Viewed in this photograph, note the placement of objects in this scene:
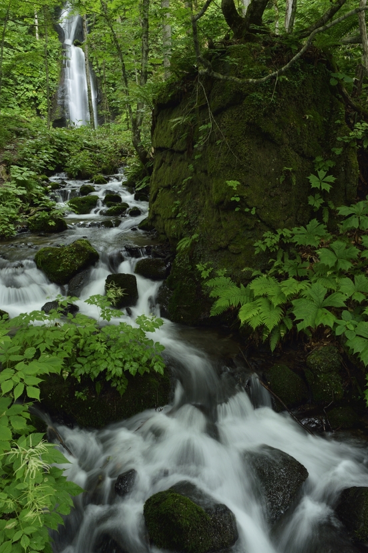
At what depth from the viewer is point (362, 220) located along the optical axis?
4.73m

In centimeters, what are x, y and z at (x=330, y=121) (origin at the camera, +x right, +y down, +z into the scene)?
(235, -250, 562)

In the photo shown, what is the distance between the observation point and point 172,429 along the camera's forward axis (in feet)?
13.9

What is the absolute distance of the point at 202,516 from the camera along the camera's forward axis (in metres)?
3.10

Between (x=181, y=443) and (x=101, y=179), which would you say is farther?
(x=101, y=179)

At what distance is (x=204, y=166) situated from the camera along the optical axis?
6.40 meters

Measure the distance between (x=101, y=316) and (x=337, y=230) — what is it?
12.2ft

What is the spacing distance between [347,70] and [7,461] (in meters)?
7.64

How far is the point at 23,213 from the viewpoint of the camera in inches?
360

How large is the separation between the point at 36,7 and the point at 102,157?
547 cm

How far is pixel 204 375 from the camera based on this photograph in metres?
4.87

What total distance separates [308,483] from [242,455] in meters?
0.73

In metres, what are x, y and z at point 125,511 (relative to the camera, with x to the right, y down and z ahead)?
(-0.57, 2.29, 3.37)

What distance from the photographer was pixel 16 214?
875 cm

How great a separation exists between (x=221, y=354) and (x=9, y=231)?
6092 mm

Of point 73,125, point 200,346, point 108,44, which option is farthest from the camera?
point 73,125

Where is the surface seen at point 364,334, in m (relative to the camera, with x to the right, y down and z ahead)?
(1.98, 0.63, 3.86)

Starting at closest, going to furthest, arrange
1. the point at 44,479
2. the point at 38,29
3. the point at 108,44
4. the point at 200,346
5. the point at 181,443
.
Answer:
the point at 44,479 → the point at 181,443 → the point at 200,346 → the point at 108,44 → the point at 38,29

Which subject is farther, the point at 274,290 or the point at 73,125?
the point at 73,125

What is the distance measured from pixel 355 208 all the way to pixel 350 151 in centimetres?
117

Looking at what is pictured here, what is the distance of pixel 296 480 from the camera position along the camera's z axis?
3641 mm

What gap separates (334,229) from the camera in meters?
5.35

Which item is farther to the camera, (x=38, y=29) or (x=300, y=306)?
(x=38, y=29)
